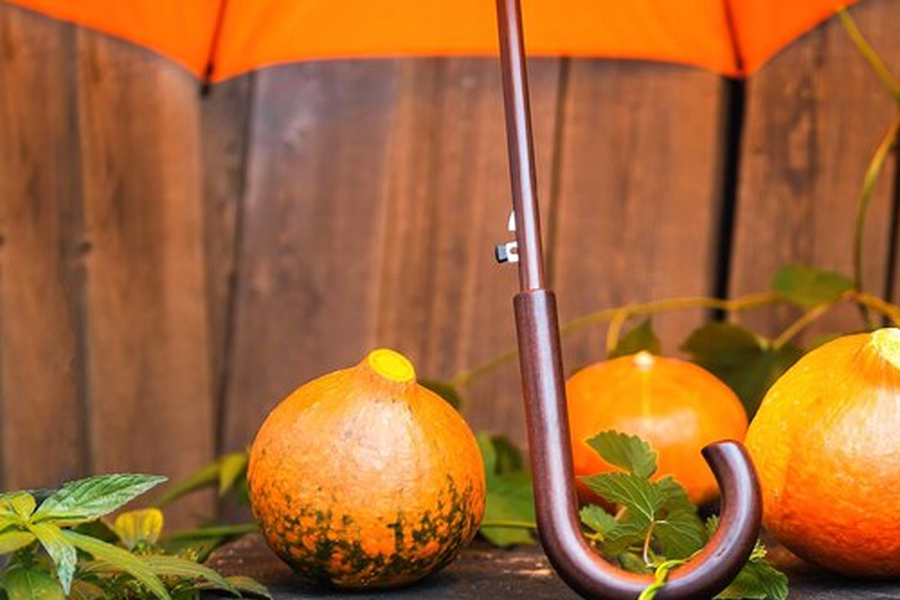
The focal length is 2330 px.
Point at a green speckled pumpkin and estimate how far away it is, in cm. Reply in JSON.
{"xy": [366, 478], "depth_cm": 138.4}
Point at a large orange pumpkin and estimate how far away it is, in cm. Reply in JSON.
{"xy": [884, 456], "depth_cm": 139.8}
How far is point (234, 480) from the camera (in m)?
1.86
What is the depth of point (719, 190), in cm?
200.5
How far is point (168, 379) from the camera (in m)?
2.02
